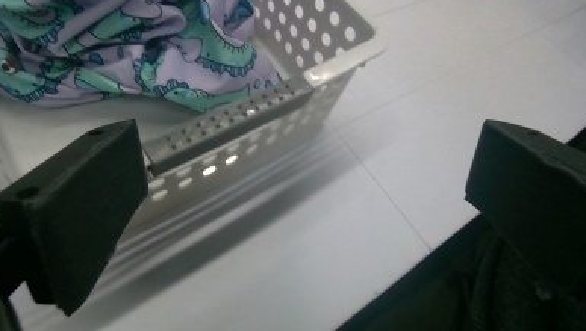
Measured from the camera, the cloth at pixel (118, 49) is 19.1 centimeters away.
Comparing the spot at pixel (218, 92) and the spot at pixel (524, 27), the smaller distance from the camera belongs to the spot at pixel (218, 92).
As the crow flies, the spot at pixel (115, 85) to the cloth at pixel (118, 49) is 2.3 centimeters.
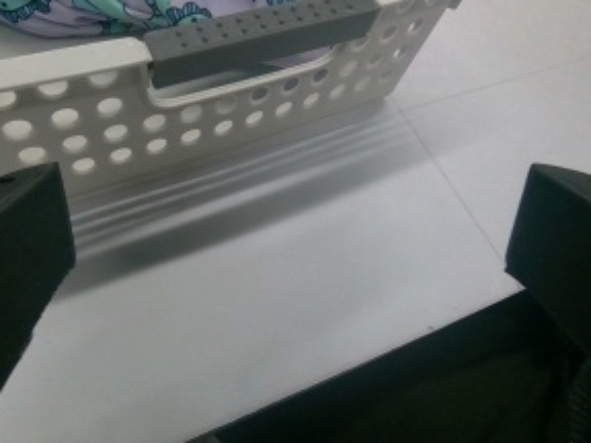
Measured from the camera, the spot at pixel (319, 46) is 15.1 centimeters away.
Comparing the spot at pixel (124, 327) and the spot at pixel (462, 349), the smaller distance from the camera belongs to the spot at pixel (124, 327).
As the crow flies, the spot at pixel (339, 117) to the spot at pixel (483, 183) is 8.0 centimeters.
